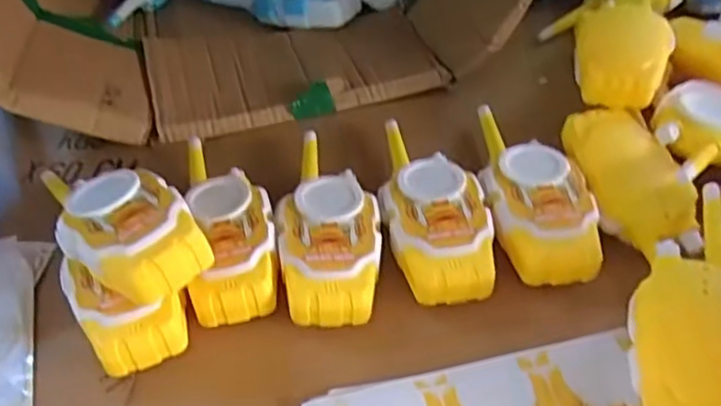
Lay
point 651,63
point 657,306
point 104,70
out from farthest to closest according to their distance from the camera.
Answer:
point 104,70 → point 651,63 → point 657,306

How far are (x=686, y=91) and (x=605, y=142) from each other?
0.081 m

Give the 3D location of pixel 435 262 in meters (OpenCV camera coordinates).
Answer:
(0.045, 0.035, 0.398)

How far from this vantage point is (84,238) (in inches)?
14.49

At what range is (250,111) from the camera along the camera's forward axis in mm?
552

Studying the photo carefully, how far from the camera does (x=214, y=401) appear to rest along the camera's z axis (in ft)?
1.238

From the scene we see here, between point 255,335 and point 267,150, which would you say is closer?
point 255,335

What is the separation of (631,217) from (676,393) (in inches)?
5.31

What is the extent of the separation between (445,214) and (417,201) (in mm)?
21

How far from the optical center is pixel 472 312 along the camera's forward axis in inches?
16.18

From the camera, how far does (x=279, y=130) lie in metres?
0.537

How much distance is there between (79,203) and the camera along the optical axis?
0.389m

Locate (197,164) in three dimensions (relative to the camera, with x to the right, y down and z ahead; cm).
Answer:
(-12.3, -2.9, 49.8)

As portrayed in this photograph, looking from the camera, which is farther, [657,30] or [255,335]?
[657,30]

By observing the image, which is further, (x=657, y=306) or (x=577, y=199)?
(x=577, y=199)

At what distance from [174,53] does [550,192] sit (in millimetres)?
349

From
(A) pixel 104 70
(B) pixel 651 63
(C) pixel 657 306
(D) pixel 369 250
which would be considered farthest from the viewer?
(A) pixel 104 70

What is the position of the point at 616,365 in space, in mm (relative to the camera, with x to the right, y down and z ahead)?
(143, 91, 378)

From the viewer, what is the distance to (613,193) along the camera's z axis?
0.447 meters

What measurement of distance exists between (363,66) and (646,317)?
32.6cm

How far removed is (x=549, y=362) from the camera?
38.3 cm

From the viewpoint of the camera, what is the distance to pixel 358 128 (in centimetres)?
54.2

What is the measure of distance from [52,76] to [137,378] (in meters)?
0.265
